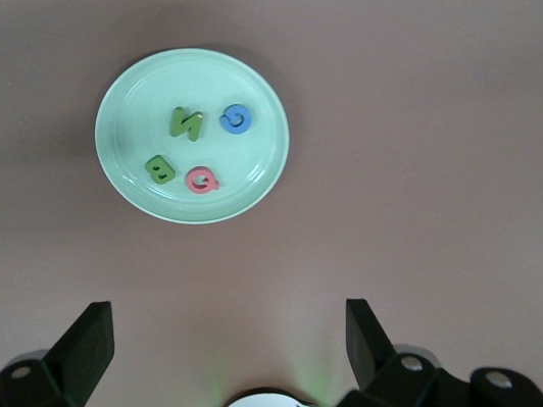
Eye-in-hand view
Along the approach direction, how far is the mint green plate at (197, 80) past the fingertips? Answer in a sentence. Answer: Only counting the approach direction, the mint green plate at (197, 80) is forward of the fingertip plane by 25.1 cm.
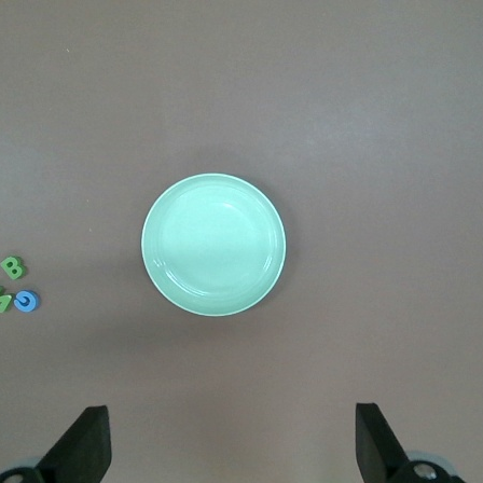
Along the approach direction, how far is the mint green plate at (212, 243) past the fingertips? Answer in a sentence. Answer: Only counting the approach direction, the mint green plate at (212, 243) is forward of the fingertip plane by 43.8 cm.
